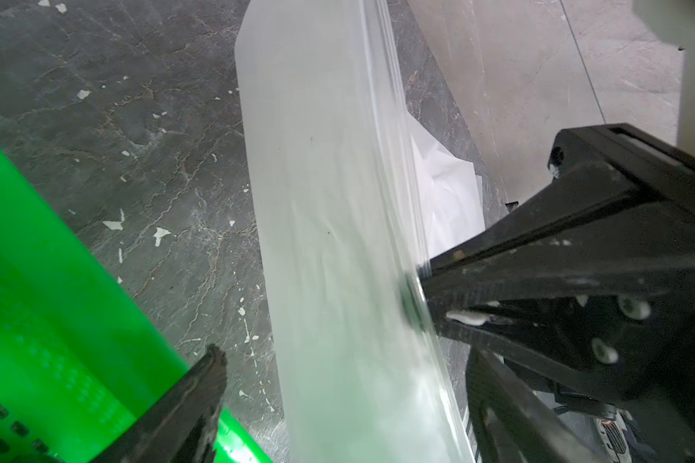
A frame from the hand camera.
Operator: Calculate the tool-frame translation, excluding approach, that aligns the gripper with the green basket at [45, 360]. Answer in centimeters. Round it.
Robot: 13 centimeters to the left; 3 centimeters down
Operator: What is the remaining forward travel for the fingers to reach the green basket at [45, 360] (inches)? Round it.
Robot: 1 inch
